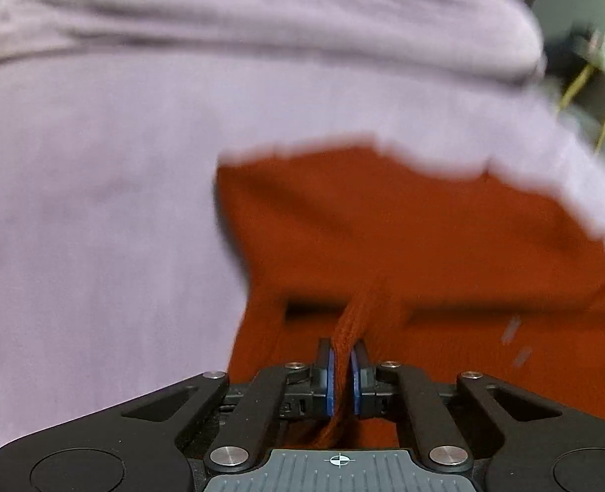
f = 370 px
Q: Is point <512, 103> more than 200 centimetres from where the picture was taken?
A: No.
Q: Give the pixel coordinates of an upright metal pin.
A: Not in the image.
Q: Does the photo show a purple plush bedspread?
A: Yes.
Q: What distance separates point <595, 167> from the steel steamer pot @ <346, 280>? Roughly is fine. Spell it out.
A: Not found.
